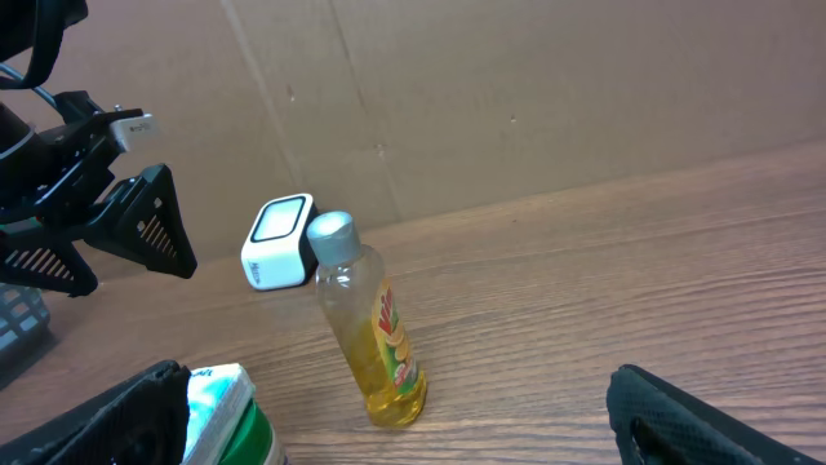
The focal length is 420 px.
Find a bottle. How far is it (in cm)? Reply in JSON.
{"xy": [354, 291], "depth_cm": 27.3}
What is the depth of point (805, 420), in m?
0.239
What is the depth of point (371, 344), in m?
0.286
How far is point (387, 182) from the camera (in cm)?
63.6
